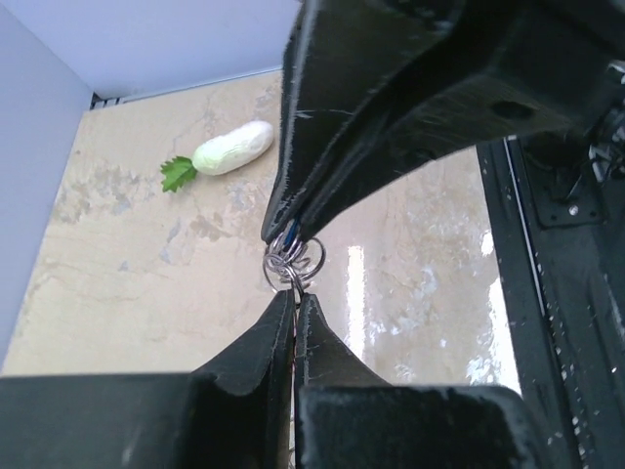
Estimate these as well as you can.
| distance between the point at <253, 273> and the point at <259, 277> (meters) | 0.01 |
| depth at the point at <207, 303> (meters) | 0.51 |
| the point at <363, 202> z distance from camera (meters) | 0.51 |
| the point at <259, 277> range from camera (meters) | 0.51 |
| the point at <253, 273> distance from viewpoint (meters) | 0.51 |
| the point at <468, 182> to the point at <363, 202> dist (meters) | 0.14 |
